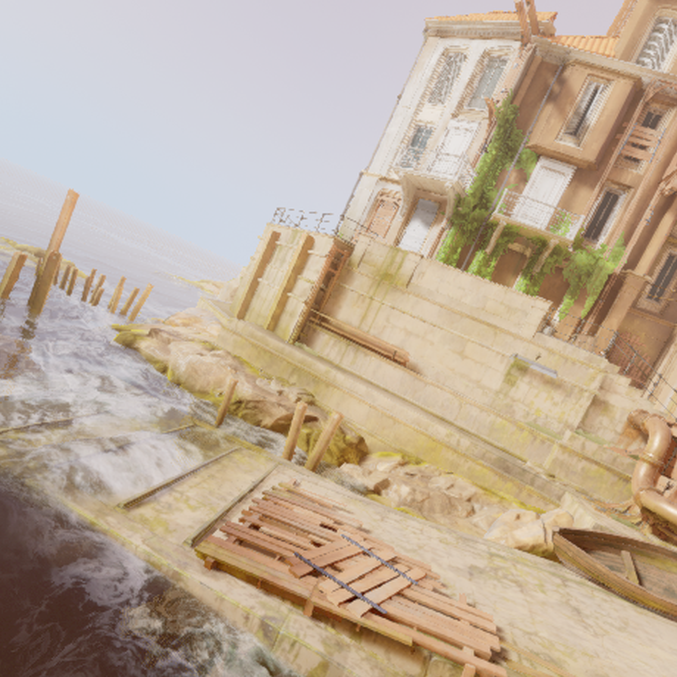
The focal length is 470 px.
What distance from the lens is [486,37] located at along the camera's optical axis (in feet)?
82.2

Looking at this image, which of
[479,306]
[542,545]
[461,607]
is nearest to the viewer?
[461,607]

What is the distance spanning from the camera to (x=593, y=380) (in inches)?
689

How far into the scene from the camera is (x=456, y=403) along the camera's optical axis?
61.5 ft

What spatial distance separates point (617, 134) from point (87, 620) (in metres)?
27.0

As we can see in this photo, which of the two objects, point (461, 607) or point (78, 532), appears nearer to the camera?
point (78, 532)

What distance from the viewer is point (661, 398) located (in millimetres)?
23113

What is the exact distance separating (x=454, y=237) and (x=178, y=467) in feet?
58.9

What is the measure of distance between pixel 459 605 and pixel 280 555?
135 inches

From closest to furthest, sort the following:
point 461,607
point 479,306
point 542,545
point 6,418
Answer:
point 461,607 < point 6,418 < point 542,545 < point 479,306

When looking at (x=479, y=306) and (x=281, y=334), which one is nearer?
(x=479, y=306)

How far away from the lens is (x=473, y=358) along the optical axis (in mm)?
18926

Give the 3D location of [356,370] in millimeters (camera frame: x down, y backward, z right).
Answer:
(1396, -20226, 709)

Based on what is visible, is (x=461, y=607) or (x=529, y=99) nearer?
(x=461, y=607)

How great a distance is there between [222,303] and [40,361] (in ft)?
46.8

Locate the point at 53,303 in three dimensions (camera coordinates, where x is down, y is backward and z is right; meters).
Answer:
(-1.83, -24.03, -15.31)

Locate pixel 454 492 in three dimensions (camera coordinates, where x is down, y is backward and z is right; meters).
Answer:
(5.01, -15.45, 3.67)

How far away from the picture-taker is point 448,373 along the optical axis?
755 inches

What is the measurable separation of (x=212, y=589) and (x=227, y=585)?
1.02 ft

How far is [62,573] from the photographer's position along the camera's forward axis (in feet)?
23.5

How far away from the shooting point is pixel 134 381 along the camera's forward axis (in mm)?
18039

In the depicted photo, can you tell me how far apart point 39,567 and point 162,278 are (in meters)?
57.4

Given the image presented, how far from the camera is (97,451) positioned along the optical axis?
1013cm
